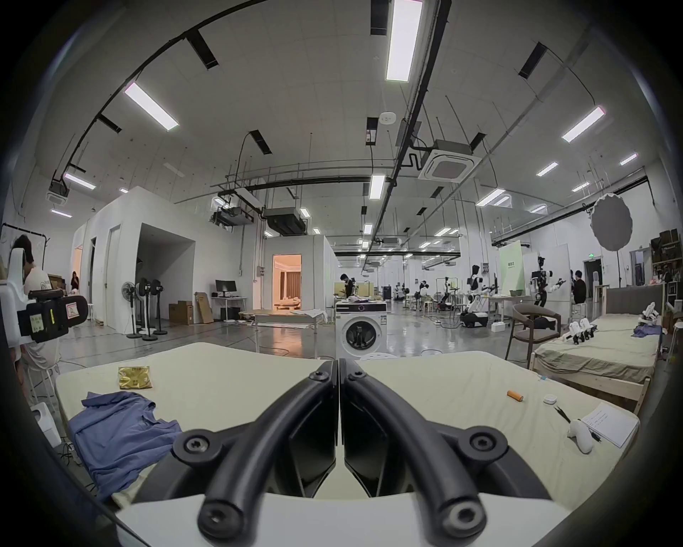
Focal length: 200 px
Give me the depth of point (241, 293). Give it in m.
6.611 m
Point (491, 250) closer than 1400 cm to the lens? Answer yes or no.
yes
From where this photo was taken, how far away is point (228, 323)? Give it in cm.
534.8 cm
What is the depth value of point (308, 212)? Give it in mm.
9241 mm
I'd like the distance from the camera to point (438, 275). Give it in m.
8.527 m
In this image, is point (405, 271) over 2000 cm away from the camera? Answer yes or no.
no
